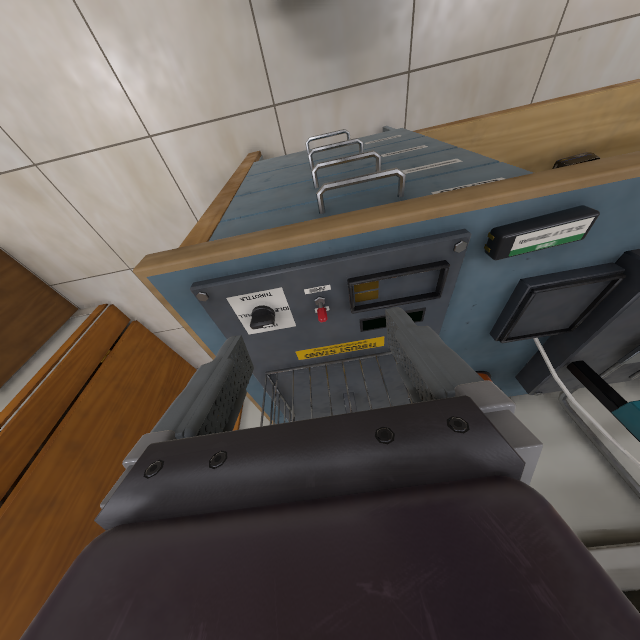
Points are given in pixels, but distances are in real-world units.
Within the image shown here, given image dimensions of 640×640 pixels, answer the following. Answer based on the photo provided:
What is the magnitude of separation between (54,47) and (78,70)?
0.192 ft

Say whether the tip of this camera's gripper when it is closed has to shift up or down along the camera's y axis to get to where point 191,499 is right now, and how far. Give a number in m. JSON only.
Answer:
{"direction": "down", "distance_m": 0.027}

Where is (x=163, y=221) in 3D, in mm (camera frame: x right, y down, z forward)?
(-735, -463, 1059)

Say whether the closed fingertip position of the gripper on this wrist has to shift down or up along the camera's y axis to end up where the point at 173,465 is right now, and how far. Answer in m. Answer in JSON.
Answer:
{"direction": "down", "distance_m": 0.025}

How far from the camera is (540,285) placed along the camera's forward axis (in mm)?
311

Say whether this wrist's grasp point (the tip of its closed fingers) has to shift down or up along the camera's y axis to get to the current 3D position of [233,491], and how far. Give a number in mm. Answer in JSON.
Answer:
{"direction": "down", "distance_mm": 25}

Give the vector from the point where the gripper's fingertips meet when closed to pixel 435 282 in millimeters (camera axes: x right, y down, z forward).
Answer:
(155, -63, 145)

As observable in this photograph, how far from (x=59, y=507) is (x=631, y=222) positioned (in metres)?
1.832

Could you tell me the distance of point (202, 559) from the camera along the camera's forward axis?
40 mm

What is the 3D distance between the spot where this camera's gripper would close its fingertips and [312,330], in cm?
19.4

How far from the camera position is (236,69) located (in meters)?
0.743

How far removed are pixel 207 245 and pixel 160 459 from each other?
0.273 metres

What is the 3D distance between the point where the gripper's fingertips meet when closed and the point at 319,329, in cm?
19.3

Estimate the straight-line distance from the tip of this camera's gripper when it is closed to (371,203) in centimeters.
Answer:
27.8

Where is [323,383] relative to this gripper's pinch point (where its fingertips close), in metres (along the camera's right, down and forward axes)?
(0.010, 0.117, 0.312)

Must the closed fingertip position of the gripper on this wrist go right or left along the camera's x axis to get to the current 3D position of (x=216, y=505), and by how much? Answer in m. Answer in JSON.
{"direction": "left", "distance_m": 0.020}

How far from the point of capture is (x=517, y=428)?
0.202 ft

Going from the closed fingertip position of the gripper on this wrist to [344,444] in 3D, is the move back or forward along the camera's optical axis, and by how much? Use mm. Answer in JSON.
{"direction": "back", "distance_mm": 97}

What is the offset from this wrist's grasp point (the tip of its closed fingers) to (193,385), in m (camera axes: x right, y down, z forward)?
(-0.057, 0.018, -0.046)

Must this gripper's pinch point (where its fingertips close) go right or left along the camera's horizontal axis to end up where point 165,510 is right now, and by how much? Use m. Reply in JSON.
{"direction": "left", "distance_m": 0.031}
